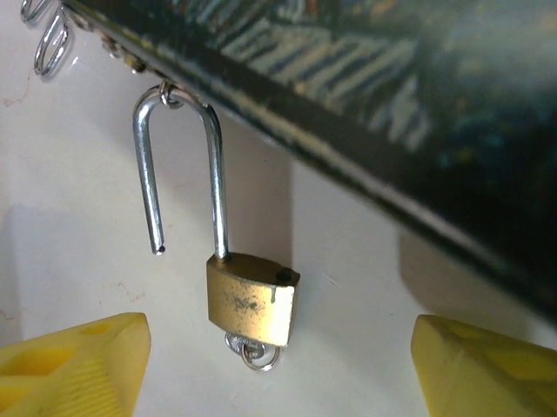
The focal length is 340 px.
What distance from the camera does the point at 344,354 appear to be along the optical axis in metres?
0.11

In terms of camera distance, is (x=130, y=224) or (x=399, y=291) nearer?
(x=399, y=291)

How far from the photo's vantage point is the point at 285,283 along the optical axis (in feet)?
0.34

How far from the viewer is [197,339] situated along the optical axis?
143mm

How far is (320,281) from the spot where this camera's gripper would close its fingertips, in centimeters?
2.9

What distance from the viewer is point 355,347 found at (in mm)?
109

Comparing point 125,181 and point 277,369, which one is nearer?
point 277,369

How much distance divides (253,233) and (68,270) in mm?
134

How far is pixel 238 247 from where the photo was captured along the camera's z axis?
138mm

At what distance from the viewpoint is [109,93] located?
205 mm

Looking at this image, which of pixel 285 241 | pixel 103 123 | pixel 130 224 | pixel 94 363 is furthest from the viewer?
pixel 103 123

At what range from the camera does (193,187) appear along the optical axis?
0.16 metres

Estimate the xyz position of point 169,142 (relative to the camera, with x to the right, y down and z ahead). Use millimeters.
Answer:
(-53, -33, 170)

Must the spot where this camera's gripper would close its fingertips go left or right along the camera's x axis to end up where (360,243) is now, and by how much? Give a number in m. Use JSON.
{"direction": "right", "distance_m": 0.026}

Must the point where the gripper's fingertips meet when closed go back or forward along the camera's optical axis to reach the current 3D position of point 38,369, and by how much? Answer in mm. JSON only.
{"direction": "back", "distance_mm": 21}

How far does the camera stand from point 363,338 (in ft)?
0.35

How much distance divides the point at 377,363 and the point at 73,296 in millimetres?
172

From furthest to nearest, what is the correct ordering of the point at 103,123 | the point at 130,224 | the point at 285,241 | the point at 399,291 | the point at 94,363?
1. the point at 103,123
2. the point at 130,224
3. the point at 285,241
4. the point at 399,291
5. the point at 94,363

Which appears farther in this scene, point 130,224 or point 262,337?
point 130,224

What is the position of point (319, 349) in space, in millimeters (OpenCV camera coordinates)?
(15, 48, 115)

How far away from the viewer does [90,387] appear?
0.07m

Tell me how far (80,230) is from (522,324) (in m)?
0.21

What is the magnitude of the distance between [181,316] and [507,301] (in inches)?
4.76

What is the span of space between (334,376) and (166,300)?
83 mm

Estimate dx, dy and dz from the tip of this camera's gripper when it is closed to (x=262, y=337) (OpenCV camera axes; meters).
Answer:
(-0.006, 0.007, 0.014)

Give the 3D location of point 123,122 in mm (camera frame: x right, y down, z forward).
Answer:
(-87, -49, 193)

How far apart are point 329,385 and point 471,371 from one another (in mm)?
56
